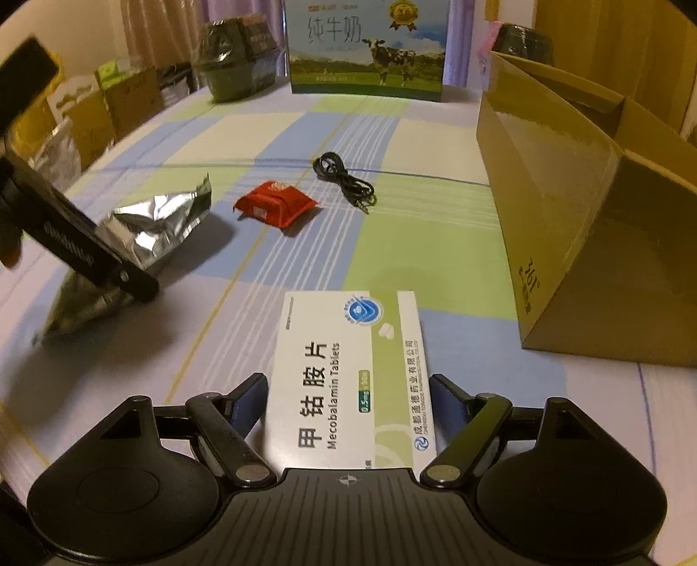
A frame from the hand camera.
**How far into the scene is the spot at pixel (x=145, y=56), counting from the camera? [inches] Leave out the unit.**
47.4

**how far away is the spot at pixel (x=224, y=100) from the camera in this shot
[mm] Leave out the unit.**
519

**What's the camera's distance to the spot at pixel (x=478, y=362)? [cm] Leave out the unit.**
17.6

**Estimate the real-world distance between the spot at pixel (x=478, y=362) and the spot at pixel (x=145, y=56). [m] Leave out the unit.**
2.155

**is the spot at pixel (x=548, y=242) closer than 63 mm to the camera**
nope

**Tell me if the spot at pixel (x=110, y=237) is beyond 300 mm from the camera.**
nope

